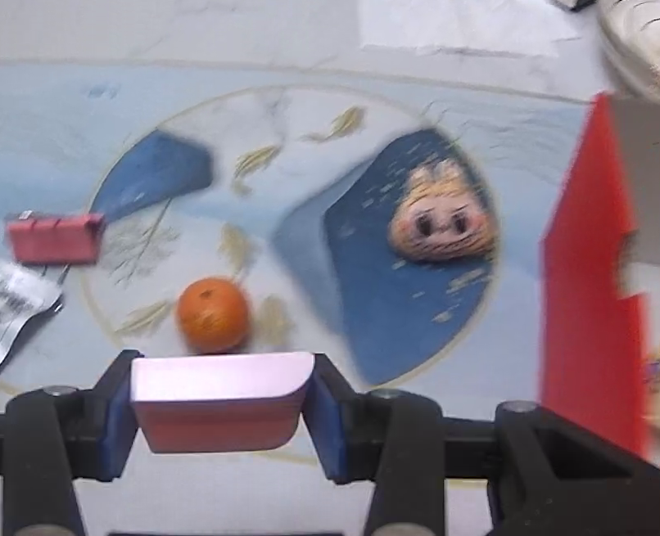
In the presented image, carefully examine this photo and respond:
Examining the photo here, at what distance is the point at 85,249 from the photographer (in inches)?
12.75

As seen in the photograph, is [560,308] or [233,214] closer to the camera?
[560,308]

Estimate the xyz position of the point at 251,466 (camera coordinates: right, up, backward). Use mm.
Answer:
(-33, -90, -264)

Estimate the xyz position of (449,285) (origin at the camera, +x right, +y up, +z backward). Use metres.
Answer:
(0.065, -0.010, -0.328)

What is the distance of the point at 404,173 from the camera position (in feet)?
1.248

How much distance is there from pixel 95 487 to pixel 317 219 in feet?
0.630

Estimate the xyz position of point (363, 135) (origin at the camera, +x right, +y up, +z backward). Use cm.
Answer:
(2.4, 8.8, -40.1)

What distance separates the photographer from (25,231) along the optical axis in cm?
31.6

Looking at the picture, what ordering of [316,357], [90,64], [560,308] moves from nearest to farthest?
[316,357] < [560,308] < [90,64]

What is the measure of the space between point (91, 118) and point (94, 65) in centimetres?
7.6

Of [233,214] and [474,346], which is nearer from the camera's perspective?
[474,346]

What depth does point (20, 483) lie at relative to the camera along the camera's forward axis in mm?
65

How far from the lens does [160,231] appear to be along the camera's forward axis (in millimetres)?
348

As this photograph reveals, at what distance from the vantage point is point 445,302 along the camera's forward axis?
0.321m

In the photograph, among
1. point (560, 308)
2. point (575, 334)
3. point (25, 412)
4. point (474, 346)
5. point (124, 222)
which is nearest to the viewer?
point (25, 412)

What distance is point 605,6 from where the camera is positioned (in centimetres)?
42.6

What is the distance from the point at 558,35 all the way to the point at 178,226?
1.215 ft

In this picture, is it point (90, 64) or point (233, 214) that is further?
point (90, 64)

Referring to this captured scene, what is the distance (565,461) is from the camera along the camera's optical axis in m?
0.087

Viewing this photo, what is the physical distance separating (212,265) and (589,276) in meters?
0.198

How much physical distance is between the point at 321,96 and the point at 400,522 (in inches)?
15.52

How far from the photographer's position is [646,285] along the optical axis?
1.061 ft

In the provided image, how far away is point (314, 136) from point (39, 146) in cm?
19.8
